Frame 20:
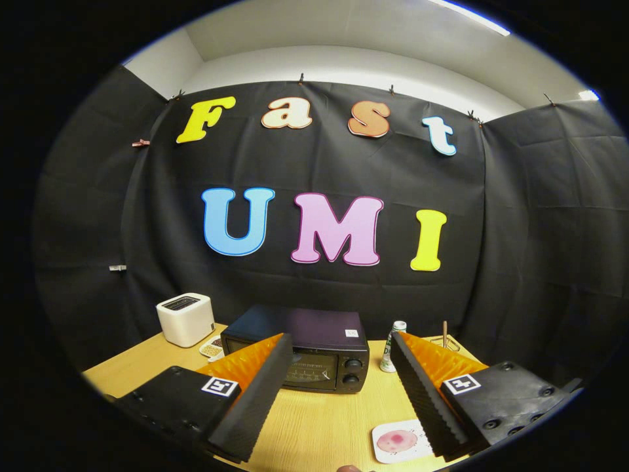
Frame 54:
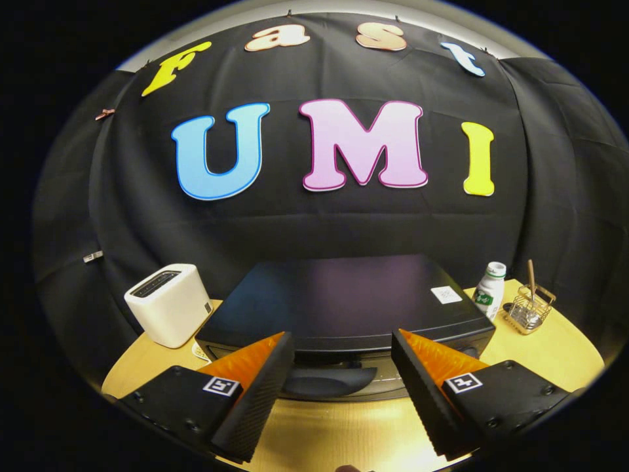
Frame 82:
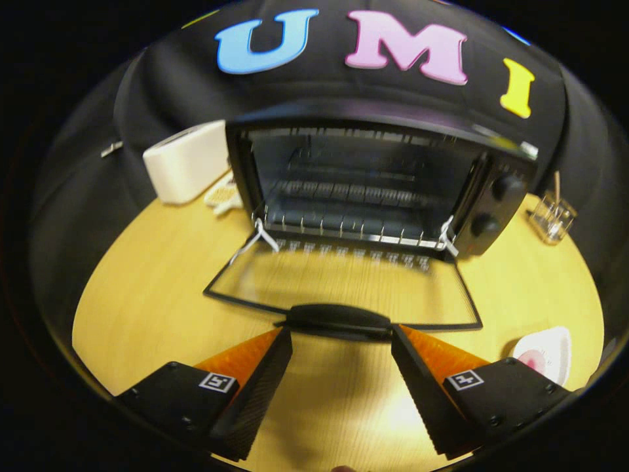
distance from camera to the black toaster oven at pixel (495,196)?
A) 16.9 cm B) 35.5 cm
A)
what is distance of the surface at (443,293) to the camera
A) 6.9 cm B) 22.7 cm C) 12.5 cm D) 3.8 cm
B)
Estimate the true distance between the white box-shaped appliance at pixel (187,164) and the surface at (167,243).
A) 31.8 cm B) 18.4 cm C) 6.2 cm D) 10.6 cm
B)
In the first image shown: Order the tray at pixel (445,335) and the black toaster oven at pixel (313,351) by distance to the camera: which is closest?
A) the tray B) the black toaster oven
B)
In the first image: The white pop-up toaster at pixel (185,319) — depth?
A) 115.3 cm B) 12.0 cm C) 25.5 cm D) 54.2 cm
D)
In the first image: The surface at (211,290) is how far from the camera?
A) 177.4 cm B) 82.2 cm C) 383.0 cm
B)
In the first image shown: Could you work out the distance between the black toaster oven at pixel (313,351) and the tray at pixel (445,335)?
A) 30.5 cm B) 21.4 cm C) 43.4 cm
C)
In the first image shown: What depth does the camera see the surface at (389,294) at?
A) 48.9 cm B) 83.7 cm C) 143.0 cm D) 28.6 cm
B)
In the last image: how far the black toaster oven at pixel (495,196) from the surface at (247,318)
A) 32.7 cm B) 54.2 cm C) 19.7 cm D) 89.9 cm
A)
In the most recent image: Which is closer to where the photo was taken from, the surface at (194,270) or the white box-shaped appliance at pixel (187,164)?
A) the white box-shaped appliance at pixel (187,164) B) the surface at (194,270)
B)
